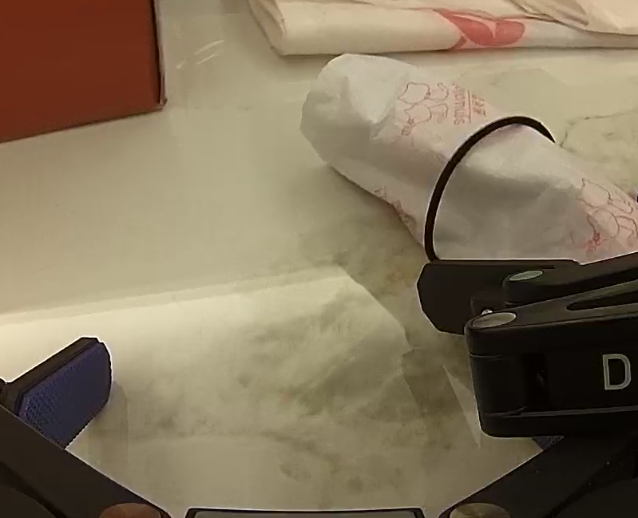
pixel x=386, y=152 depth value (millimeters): 187
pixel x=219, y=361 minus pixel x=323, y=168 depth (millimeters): -65
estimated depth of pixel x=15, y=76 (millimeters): 221
